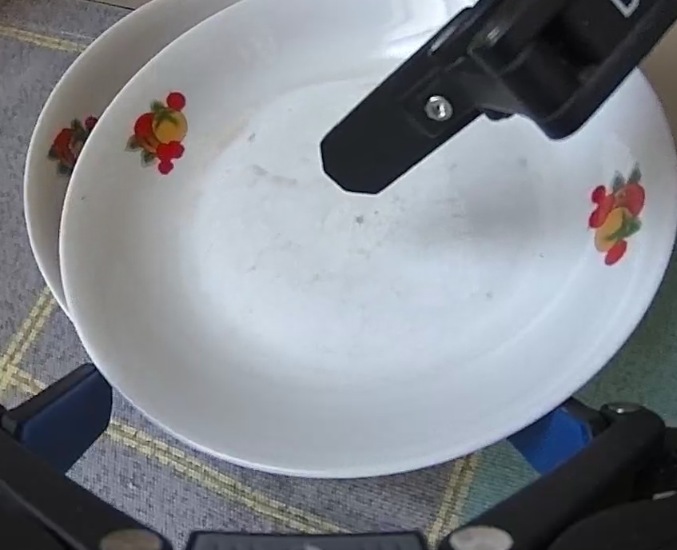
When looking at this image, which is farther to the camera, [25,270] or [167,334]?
[25,270]

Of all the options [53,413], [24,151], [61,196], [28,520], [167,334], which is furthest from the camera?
[24,151]

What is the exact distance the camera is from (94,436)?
122 mm

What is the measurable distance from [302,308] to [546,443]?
3.00 inches

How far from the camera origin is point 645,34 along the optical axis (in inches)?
2.83

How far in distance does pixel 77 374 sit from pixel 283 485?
0.081 metres

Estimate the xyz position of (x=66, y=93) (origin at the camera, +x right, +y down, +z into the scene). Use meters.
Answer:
(-0.096, -0.063, 0.188)

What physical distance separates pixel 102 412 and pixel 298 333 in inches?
2.19

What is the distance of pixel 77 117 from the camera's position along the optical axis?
0.621 feet

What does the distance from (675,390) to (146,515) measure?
0.641ft

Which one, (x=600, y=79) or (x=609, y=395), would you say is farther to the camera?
(x=609, y=395)

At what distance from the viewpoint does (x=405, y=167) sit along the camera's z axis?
12.9cm

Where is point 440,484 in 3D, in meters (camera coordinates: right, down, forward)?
(0.033, 0.068, 0.183)

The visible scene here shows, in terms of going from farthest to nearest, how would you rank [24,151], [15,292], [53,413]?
[24,151]
[15,292]
[53,413]

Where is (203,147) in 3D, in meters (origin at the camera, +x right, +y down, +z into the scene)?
(-0.042, -0.040, 0.180)

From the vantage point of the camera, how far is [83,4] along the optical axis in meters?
0.265

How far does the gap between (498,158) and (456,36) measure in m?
0.071

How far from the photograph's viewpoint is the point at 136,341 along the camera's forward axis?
0.469 ft

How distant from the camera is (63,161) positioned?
0.182 m

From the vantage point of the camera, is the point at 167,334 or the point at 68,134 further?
the point at 68,134

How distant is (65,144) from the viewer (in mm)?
185

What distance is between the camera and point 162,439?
182 millimetres

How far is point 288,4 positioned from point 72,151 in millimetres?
90
